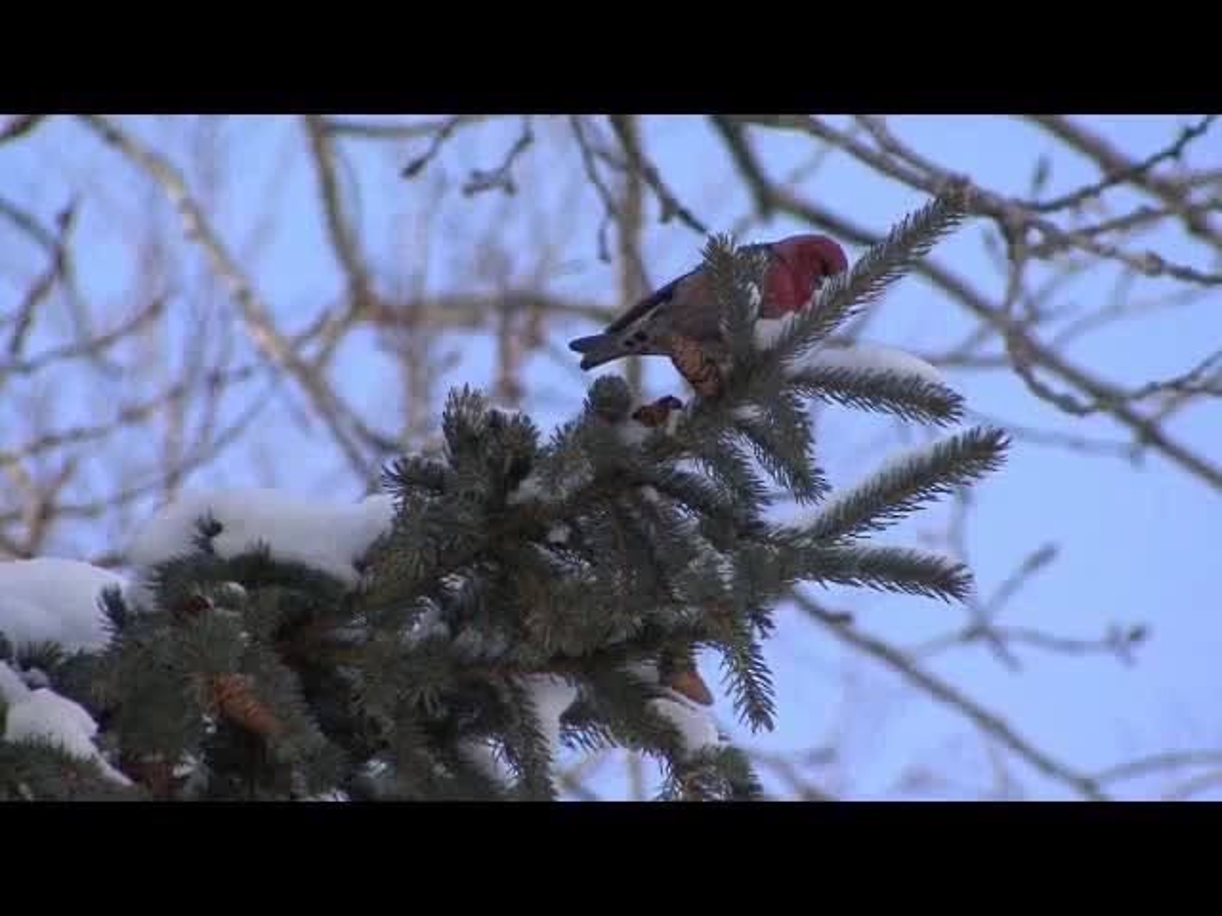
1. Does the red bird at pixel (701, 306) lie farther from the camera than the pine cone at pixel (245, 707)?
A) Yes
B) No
A) Yes
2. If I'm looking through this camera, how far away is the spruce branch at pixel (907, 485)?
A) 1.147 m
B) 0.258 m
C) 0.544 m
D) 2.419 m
A) 1.147 m
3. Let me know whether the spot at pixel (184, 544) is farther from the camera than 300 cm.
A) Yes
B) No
B) No
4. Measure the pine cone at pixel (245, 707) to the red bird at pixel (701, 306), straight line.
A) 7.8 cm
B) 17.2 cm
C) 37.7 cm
C) 37.7 cm
